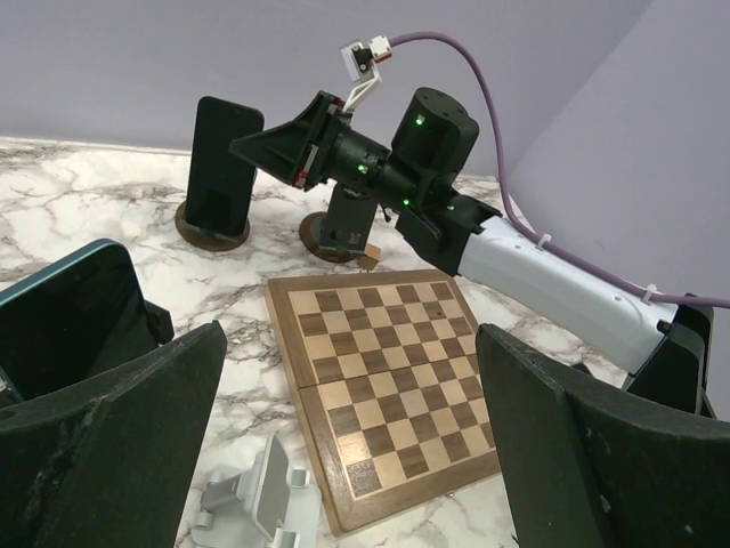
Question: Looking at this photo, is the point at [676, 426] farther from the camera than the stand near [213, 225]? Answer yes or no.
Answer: no

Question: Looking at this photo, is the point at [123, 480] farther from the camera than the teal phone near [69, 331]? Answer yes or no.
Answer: no

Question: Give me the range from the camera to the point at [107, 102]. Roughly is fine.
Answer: 22 inches

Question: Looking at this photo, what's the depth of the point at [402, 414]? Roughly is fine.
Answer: 20 inches

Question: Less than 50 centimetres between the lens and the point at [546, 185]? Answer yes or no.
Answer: no

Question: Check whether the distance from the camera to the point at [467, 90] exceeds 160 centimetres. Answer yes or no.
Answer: no

